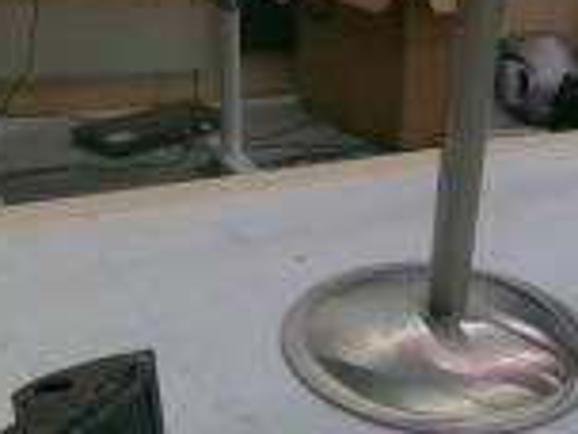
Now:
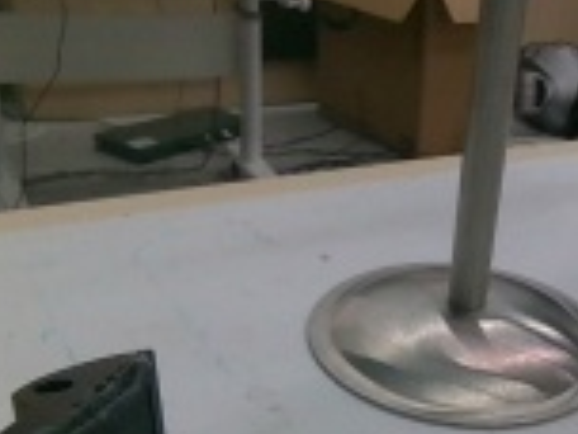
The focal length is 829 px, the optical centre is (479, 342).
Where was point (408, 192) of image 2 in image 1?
[387, 187]
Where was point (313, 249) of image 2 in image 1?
[288, 249]
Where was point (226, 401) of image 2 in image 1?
[195, 412]
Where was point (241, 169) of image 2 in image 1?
[221, 164]
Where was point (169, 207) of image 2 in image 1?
[138, 206]
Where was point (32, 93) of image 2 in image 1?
[5, 86]
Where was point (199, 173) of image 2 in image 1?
[178, 168]
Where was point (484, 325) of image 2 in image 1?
[466, 327]
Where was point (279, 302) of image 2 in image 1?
[252, 305]
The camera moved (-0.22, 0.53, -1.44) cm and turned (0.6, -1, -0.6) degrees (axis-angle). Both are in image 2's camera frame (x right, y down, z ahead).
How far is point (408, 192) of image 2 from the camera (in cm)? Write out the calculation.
In image 1: (387, 187)
Lens distortion: small
With the camera's turn undone = (387, 187) rotated by (-0.6, 1, 0.6) degrees = (403, 195)
Disparity in x = 403 - 408 = -5 px, too small to triangulate
Estimated depth ≈ 56.4 cm
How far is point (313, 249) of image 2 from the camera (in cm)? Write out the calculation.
In image 1: (288, 249)
Lens distortion: small
With the camera's turn undone = (288, 249) rotated by (-0.6, 1, 0.6) degrees = (304, 256)
Disparity in x = 304 - 313 = -9 px, too small to triangulate
Estimated depth ≈ 47.4 cm
